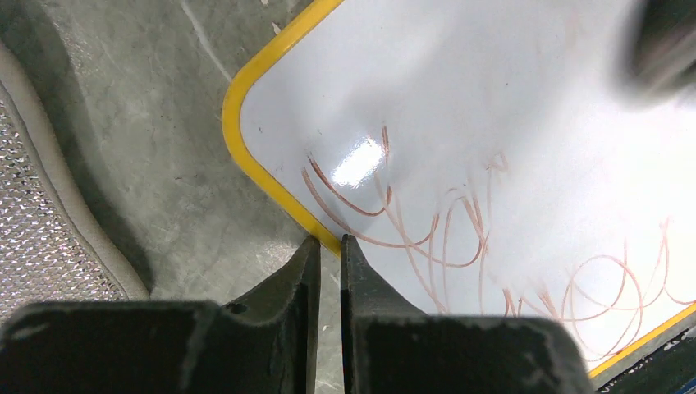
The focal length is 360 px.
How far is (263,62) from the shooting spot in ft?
0.390

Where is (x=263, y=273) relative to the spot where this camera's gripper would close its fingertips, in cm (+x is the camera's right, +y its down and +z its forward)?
(-3.1, 1.5, 0.7)

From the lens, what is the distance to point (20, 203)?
110 millimetres

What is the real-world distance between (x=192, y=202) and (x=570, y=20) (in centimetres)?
15.8

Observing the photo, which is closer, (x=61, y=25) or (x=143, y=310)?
(x=143, y=310)

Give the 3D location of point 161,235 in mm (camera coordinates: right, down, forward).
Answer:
(-73, 14, 139)

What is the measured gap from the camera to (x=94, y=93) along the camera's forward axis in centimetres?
11.4

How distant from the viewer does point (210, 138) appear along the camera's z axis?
127 millimetres

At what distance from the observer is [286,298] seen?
8.2 centimetres

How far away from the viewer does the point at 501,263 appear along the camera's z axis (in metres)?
0.177

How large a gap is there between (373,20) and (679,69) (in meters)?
0.135

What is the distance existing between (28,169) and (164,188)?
1.52 inches

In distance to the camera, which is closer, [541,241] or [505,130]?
[505,130]

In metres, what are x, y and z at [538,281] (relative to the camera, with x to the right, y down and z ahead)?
(0.103, 0.044, 0.188)

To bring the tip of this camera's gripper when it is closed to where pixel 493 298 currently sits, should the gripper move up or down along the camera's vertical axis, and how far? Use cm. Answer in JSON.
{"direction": "down", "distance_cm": 3.5}

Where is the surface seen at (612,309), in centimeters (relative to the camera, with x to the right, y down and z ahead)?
(16.1, 6.7, 21.2)

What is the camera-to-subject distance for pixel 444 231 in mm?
161

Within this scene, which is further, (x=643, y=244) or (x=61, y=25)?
(x=643, y=244)

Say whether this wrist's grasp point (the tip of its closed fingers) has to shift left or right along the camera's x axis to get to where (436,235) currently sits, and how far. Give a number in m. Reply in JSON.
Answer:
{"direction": "right", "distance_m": 0.047}

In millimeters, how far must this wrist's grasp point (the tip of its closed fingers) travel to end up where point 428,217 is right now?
44

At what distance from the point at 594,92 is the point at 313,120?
117 millimetres

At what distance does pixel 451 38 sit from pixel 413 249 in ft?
0.290

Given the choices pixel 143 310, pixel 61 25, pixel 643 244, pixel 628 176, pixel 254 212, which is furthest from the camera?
pixel 643 244

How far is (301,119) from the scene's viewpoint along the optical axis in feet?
0.418

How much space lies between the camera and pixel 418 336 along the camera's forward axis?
0.032m

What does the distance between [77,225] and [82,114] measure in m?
0.037

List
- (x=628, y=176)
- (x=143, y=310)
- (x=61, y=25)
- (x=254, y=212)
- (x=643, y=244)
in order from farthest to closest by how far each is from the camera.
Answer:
(x=643, y=244)
(x=628, y=176)
(x=254, y=212)
(x=61, y=25)
(x=143, y=310)
